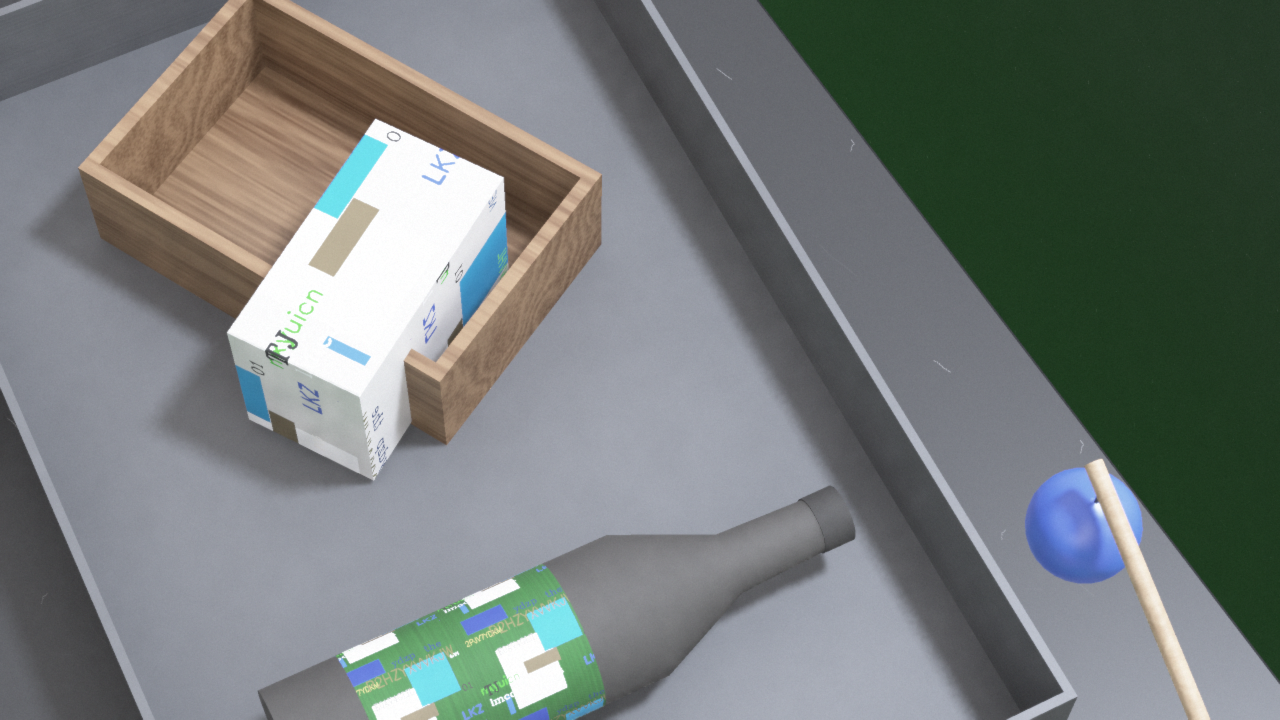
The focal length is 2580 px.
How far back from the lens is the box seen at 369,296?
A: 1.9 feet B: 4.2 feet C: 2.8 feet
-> B
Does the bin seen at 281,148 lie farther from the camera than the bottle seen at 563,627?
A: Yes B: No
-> A
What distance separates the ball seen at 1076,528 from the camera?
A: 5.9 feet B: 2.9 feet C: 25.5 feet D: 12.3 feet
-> B
